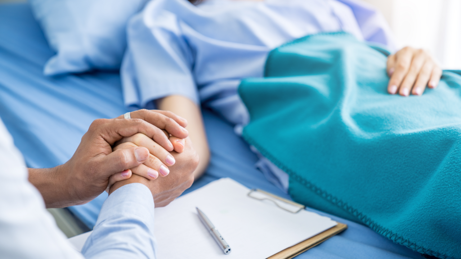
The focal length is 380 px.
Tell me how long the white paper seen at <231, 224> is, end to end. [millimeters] Approximately 344 millimeters
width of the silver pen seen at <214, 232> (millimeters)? Approximately 10 millimeters
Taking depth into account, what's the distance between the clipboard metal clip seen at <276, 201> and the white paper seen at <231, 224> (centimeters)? Approximately 9.1 centimeters
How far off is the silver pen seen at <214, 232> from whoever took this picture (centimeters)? Approximately 46.0 centimeters
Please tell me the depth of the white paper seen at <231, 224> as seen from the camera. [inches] Approximately 19.3 inches
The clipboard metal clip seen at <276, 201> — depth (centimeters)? Approximately 54.9 centimeters
